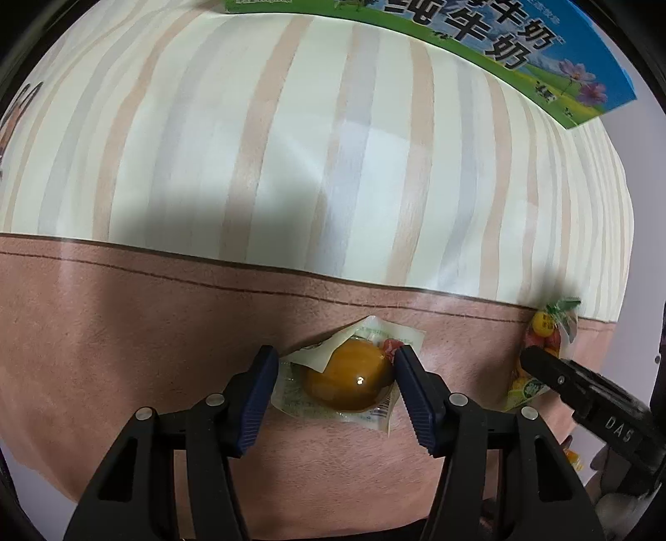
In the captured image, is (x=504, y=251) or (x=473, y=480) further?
(x=504, y=251)

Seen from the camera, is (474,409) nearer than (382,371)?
Yes

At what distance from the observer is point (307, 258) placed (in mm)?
114

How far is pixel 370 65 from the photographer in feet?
0.31

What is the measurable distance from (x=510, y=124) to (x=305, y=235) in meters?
0.15

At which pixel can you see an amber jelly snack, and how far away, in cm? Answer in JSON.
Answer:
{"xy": [348, 380], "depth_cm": 10.5}

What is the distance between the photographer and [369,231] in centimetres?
11.5

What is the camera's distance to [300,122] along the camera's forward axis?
0.10 m

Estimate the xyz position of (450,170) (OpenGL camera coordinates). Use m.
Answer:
(0.060, 0.058, -0.116)

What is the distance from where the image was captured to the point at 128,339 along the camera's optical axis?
0.10m

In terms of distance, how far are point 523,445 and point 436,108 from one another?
5.97 inches

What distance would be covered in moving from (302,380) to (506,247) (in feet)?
0.46

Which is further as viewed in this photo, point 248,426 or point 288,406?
point 288,406

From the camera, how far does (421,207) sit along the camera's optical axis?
0.12 metres

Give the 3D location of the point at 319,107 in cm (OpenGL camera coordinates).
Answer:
(-0.7, 7.9, -9.7)

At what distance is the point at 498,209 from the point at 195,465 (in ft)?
0.58

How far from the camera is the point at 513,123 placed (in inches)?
4.51

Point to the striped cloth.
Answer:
[291, 145]

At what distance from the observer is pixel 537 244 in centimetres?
13.2
